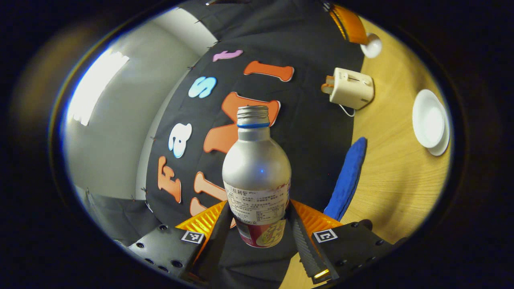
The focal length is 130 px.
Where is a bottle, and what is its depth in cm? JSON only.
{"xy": [255, 173], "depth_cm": 8.4}
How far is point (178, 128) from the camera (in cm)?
63.3
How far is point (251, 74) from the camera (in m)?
0.612
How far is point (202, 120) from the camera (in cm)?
60.6
